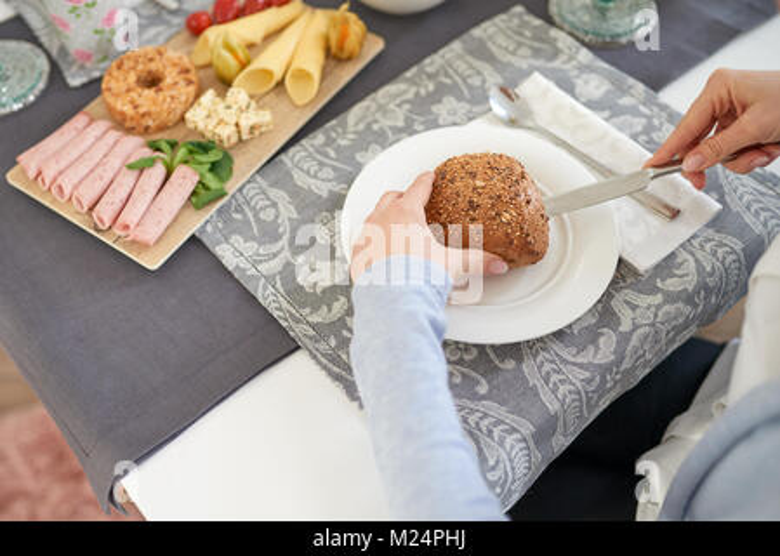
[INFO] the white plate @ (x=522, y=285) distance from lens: 30.8 inches
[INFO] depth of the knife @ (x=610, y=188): 31.3 inches
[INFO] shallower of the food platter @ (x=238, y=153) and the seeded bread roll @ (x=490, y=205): The seeded bread roll
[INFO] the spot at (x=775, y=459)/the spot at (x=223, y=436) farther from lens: The spot at (x=223, y=436)
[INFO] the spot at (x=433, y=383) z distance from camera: 26.7 inches
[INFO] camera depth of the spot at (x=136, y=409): 30.4 inches
